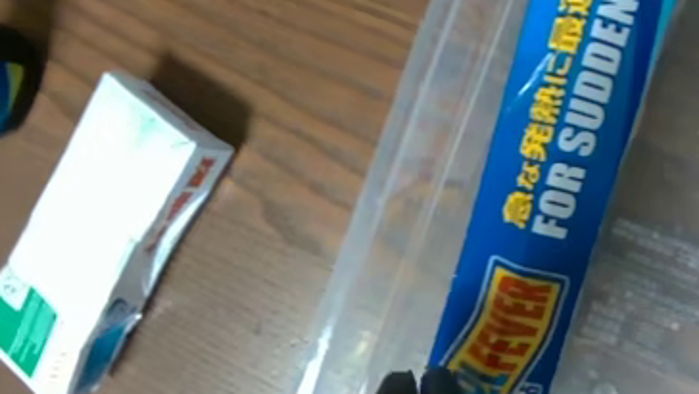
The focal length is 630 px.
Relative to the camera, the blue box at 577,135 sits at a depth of 94 mm.
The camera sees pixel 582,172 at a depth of 95 mm.
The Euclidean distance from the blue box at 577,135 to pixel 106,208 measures 185 mm.
